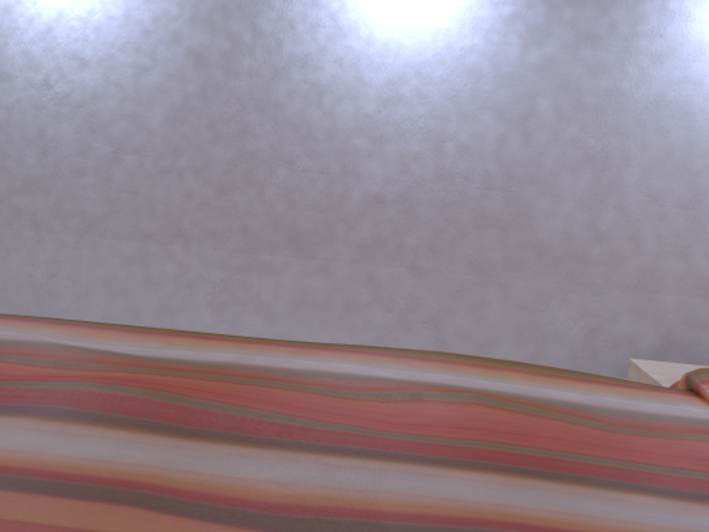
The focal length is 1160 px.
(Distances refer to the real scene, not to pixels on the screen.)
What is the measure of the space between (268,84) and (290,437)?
6.44ft

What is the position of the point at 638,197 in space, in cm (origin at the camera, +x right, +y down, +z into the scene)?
(77, -19, 319)

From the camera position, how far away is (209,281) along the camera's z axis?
3.21 m

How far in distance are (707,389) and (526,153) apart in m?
1.43

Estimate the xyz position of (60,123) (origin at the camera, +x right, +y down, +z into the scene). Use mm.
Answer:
(-807, -391, 3156)

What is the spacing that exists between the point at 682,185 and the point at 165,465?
233 cm

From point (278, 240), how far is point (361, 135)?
1.20ft

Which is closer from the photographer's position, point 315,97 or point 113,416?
point 113,416

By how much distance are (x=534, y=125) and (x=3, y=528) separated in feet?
7.99

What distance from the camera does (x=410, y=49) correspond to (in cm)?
314

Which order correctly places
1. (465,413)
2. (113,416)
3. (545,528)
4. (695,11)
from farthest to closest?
(695,11) > (465,413) > (113,416) > (545,528)

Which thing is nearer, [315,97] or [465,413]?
[465,413]

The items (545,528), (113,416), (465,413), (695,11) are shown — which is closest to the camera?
(545,528)

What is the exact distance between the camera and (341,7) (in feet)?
10.2

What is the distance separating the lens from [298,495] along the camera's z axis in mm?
1125

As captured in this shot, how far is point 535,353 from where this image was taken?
3.24 m

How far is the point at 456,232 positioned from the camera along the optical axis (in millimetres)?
3195

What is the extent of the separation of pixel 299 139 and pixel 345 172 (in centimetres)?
15

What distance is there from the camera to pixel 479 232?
10.5 feet

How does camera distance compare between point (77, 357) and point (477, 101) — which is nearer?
point (77, 357)

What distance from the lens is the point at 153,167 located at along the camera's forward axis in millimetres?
3171

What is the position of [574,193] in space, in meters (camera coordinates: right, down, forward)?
(0.60, -0.20, 3.18)

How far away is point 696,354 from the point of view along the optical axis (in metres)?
3.24
